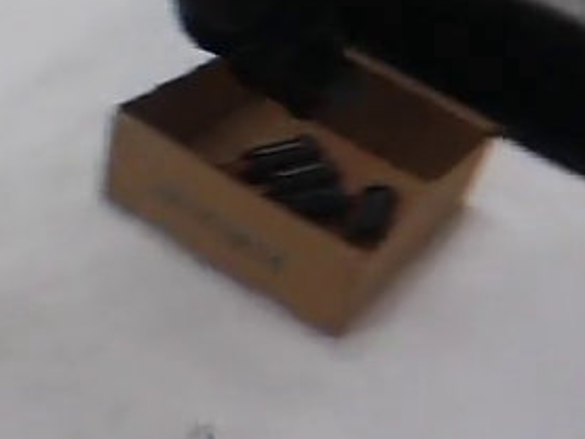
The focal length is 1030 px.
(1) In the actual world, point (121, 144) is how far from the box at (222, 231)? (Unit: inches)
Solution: Looks like 2.6 in.
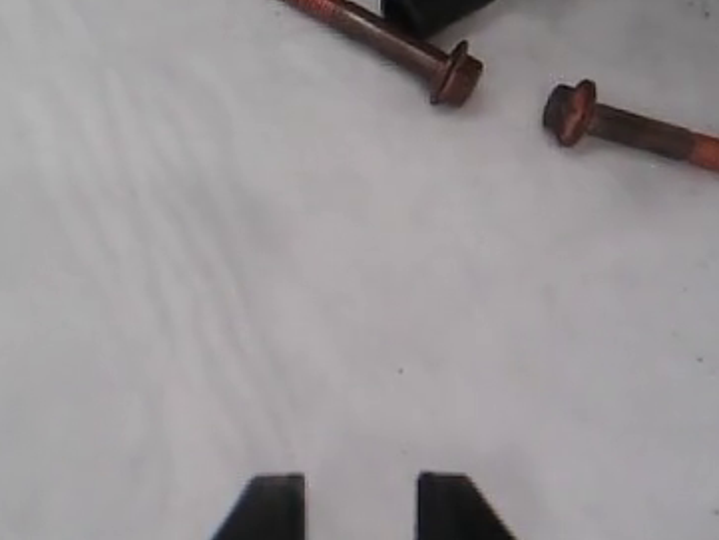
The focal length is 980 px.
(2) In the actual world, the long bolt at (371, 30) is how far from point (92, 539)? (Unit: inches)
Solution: Looks like 6.3 in.
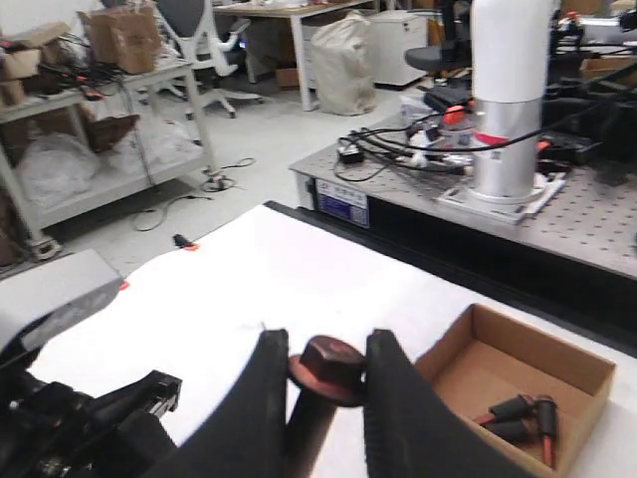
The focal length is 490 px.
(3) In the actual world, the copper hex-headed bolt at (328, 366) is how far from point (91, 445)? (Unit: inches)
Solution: Looks like 7.1 in.
